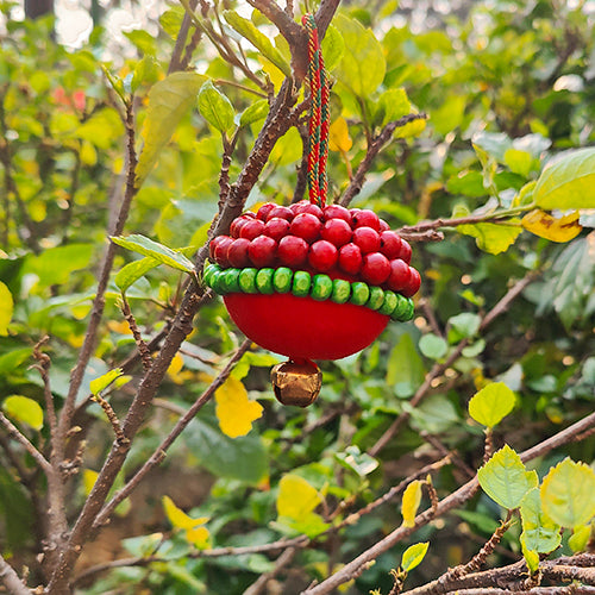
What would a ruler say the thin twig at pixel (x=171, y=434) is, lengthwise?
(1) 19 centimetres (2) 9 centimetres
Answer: (2) 9 centimetres
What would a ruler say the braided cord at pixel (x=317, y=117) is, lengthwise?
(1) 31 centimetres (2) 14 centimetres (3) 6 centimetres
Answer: (3) 6 centimetres
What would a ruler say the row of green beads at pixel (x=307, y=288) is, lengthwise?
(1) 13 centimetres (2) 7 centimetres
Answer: (2) 7 centimetres
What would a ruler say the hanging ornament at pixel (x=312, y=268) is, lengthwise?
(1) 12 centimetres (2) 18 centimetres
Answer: (1) 12 centimetres
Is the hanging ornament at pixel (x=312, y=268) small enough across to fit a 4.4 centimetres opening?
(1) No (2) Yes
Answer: (1) No
